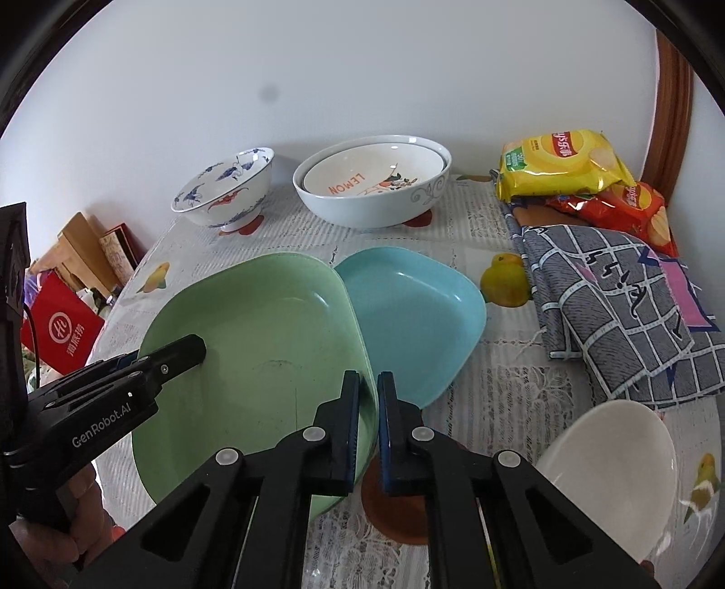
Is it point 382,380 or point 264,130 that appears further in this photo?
point 264,130

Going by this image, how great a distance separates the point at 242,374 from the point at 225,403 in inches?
0.80

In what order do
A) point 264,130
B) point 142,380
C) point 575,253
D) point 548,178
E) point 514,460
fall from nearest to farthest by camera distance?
point 514,460
point 142,380
point 575,253
point 548,178
point 264,130

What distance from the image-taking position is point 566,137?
23.5 centimetres

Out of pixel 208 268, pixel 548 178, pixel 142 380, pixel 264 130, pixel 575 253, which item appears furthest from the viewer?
pixel 264 130

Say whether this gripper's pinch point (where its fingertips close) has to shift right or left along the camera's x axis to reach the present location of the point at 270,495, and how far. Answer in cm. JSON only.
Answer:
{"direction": "left", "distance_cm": 2.3}

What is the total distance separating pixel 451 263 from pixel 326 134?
303mm

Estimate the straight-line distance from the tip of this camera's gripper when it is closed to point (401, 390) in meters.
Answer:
0.078

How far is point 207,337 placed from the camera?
0.534 ft

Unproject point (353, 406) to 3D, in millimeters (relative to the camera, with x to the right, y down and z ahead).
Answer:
(-5, 33, 92)

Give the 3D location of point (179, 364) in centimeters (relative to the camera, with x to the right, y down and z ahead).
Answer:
(-10.7, 3.2, 13.1)

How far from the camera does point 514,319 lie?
22.4 cm

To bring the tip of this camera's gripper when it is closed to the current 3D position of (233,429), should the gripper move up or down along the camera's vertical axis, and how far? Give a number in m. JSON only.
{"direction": "down", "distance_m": 0.031}

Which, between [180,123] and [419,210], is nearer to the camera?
[419,210]

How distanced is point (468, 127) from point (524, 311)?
0.305 m

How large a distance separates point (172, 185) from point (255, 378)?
589 millimetres

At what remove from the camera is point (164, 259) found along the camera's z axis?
38.2 cm

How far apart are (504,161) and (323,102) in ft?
0.919

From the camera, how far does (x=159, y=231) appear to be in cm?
58.1

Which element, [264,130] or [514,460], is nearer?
[514,460]

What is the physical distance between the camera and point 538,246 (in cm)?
21.2

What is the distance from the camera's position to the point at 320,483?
6.2 centimetres

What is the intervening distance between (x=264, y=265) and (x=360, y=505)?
170mm

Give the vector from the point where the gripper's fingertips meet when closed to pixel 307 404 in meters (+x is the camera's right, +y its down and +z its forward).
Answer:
(-0.032, 0.012, 0.005)

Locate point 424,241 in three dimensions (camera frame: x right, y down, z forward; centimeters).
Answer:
(6.1, -7.4, 29.5)

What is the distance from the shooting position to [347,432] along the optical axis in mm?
78

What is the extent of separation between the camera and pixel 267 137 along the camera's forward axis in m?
0.393
